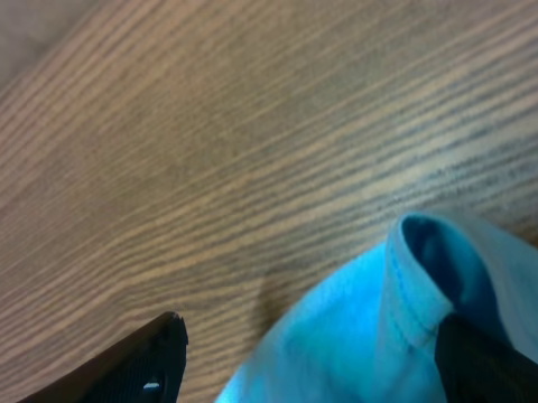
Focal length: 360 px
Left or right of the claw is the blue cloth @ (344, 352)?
Pretty sure it's right.
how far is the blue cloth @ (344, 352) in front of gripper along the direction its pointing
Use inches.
Approx. 0.4 inches.
